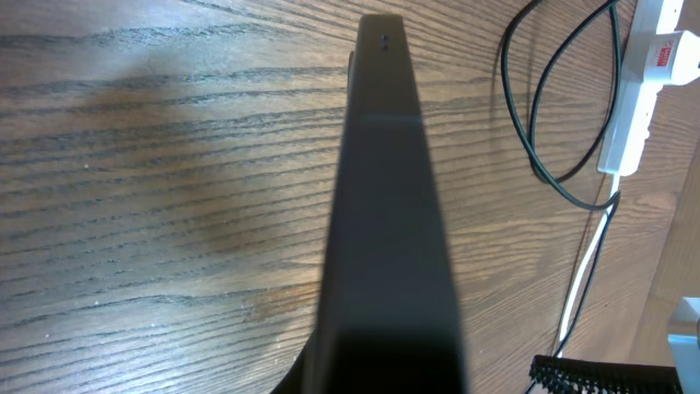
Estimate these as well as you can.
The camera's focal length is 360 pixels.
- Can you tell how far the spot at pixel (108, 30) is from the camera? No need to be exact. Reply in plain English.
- The camera is separated from the spot at pixel (108, 30) by 13 cm.
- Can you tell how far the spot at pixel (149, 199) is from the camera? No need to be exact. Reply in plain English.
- The camera is separated from the spot at pixel (149, 199) by 15 cm.
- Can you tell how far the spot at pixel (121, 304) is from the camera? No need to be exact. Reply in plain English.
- The camera is separated from the spot at pixel (121, 304) by 16 cm.
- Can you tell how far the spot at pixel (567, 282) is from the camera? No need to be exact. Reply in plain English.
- The camera is separated from the spot at pixel (567, 282) by 46 cm.
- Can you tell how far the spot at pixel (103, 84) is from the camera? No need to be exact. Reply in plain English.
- The camera is separated from the spot at pixel (103, 84) by 13 cm.
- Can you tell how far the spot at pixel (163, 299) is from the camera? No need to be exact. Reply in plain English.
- The camera is separated from the spot at pixel (163, 299) by 17 cm.
